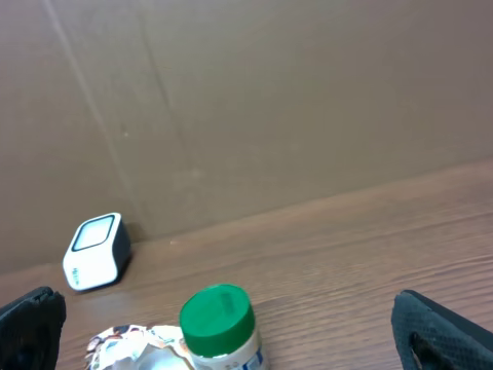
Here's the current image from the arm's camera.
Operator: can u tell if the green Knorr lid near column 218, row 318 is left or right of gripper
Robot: left
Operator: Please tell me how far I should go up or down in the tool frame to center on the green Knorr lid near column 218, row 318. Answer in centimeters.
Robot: down 15.2 centimeters
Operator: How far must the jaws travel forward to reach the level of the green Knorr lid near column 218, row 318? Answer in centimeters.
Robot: 14.0 centimeters
